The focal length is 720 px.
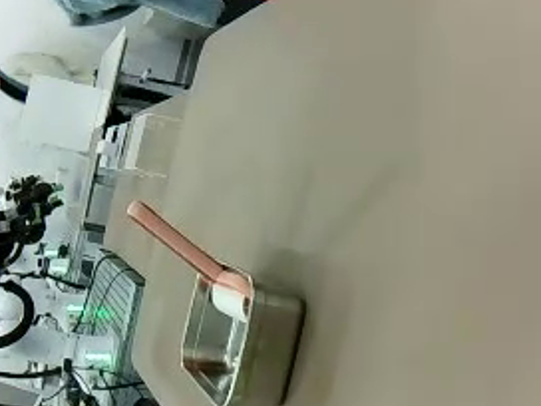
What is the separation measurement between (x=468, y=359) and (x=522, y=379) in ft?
0.17

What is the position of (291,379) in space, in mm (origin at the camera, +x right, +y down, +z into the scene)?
(18, 158, 636)

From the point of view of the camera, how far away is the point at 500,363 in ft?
1.29

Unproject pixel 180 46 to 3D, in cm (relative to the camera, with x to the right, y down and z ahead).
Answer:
(-58.1, -100.3, 454.9)

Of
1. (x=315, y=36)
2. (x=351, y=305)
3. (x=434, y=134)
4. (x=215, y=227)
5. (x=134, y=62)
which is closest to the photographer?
(x=434, y=134)

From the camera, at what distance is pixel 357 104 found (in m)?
0.65

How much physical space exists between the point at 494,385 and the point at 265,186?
45.3 centimetres

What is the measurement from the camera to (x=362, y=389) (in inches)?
20.68

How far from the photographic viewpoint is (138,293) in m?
2.17

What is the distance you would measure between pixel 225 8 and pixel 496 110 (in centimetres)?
193.2

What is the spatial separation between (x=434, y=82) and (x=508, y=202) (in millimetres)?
143

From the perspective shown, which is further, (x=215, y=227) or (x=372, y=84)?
(x=215, y=227)

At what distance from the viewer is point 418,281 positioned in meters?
0.49

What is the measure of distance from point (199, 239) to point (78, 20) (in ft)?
4.69

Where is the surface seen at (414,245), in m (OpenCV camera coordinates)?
(0.103, 0.030, 0.510)

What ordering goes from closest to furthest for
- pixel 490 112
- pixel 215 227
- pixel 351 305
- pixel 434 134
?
pixel 490 112 < pixel 434 134 < pixel 351 305 < pixel 215 227

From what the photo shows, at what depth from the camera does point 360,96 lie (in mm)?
644

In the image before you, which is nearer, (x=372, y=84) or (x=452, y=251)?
(x=452, y=251)

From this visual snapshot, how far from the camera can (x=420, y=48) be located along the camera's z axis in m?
0.57

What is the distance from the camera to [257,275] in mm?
770

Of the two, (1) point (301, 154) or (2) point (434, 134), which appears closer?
(2) point (434, 134)

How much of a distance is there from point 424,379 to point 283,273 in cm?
27.4

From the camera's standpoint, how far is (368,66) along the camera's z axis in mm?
643
